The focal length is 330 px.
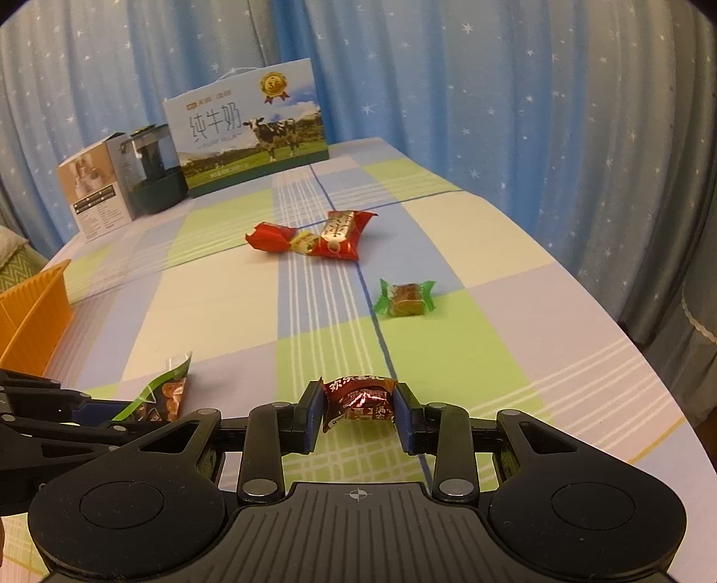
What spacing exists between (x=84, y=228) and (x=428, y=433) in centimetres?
75.3

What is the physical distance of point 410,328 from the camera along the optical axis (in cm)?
23.1

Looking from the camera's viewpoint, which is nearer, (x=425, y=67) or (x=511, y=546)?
(x=511, y=546)

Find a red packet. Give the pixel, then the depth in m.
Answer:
[269, 237], 0.322 m

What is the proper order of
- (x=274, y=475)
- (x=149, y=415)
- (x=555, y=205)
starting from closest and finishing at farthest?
(x=274, y=475) → (x=149, y=415) → (x=555, y=205)

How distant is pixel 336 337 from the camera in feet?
0.774

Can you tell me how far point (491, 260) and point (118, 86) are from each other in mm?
1053

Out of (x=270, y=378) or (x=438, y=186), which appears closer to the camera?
(x=270, y=378)

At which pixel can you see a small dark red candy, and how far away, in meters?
(359, 399), 0.137 meters

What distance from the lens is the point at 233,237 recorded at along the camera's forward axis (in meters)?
0.381

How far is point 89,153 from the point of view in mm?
435

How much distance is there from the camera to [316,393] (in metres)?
0.121

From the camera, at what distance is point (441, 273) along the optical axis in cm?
27.3

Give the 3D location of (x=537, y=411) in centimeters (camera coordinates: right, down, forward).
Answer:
(10.2, 5.7, 16.5)

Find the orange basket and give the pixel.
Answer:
(32,314)

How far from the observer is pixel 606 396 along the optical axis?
0.521 feet

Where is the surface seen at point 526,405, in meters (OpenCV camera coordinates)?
(0.097, 0.054, 0.170)

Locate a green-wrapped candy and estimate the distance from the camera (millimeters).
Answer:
(406, 298), 234 millimeters

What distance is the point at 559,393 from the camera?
170 mm

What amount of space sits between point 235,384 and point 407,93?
0.719 metres

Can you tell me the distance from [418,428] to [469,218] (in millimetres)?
293
